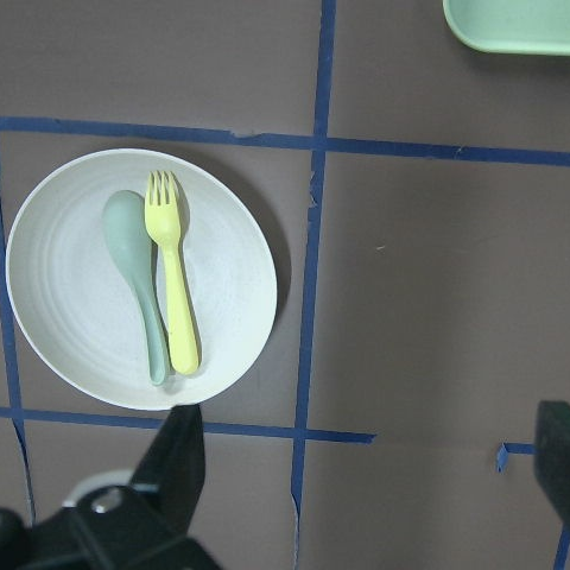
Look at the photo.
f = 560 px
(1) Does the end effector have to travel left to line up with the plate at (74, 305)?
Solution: Yep
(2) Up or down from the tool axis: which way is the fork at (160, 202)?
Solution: To aim directly at the fork at (160, 202), the end effector must shift, in its own frame, up.
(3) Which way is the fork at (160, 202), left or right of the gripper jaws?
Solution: Left for the fork at (160, 202).
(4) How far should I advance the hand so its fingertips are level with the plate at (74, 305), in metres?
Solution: Roughly 0.264 metres ahead of the tips.
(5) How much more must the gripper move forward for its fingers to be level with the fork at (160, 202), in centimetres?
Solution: About 24.8 centimetres along the axis.
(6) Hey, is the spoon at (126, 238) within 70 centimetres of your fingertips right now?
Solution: Yep
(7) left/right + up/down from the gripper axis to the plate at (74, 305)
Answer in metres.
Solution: Move the gripper 0.214 metres to the left and 0.035 metres down.
